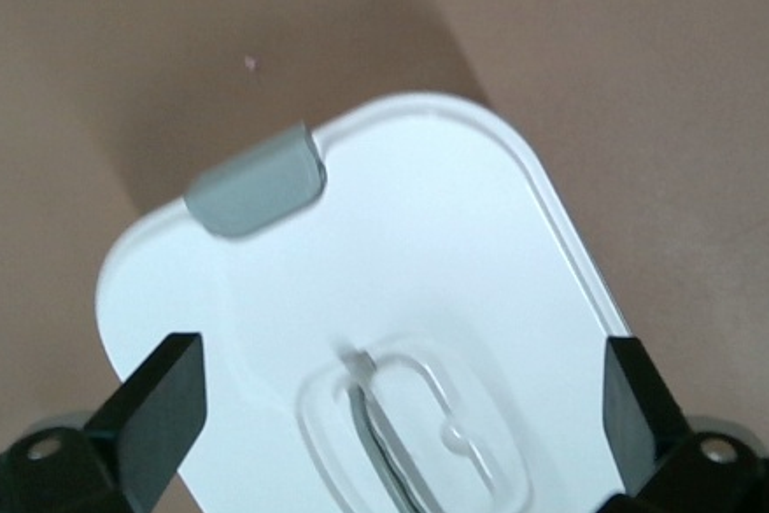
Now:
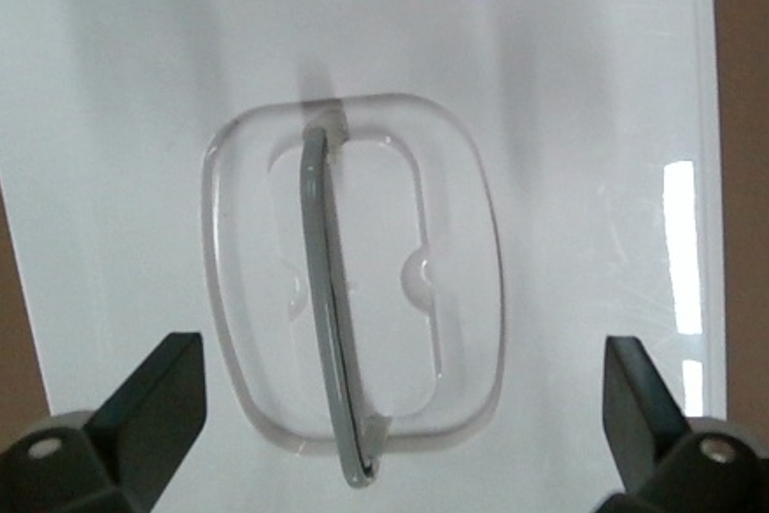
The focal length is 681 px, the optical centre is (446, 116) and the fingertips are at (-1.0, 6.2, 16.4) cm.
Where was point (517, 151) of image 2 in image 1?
[482, 343]
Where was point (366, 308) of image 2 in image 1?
[428, 465]
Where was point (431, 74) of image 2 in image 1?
[411, 317]
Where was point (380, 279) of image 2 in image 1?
[429, 444]
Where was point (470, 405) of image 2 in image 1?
[519, 501]
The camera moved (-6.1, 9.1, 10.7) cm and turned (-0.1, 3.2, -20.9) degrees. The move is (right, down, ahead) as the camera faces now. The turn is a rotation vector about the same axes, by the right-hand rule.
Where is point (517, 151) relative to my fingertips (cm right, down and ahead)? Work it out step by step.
Same point in image 1: (482, 343)
Lens distortion: small
Without the rotation = (482, 343) rotated by (0.1, -3.2, 20.9) degrees = (362, 333)
Parallax in y = 333 − 151 = 182 px
Pixels from centre = 333 − 116 = 217 px
Depth = (focal length × move down − pixels from centre × move ahead) ÷ parallax = (681 × 9.1 − 217 × 10.7) ÷ 182 = (6197.1 − 2321.9) ÷ 182 = 3875.2 ÷ 182 = 21.3 cm
Right of the camera = (x − centre x) × depth ÷ focal length = (517 − 446) × 21.3 ÷ 681 = 2.2 cm
Down from the camera = (y − centre y) × depth ÷ focal length = (151 − 116) × 21.3 ÷ 681 = 1.1 cm
From the fingertips = (right, down, depth) − fingertips = (2.2, 1.1, 21.3) − (-1.0, 6.2, 16.4) = (3.2, -5.1, 4.9) cm
Would the fingertips close on that exact spot? no
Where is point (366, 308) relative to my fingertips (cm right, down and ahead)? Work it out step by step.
Same point in image 1: (428, 465)
Lens distortion: small
Without the rotation = (428, 465) rotated by (0.1, -3.2, 20.9) degrees = (266, 430)
Parallax in y = 430 − 308 = 122 px
Pixels from centre = 430 − 116 = 314 px
Depth = (focal length × move down − pixels from centre × move ahead) ÷ parallax = (681 × 9.1 − 314 × 10.7) ÷ 122 = (6197.1 − 3359.8) ÷ 122 = 2837.3 ÷ 122 = 23.3 cm
Right of the camera = (x − centre x) × depth ÷ focal length = (366 − 446) × 23.3 ÷ 681 = -2.7 cm
Down from the camera = (y − centre y) × depth ÷ focal length = (308 − 116) × 23.3 ÷ 681 = 6.6 cm
From the fingertips = (right, down, depth) − fingertips = (-2.7, 6.6, 23.3) − (-1.0, 6.2, 16.4) = (-1.7, 0.4, 6.9) cm
Would the fingertips close on that exact spot? no
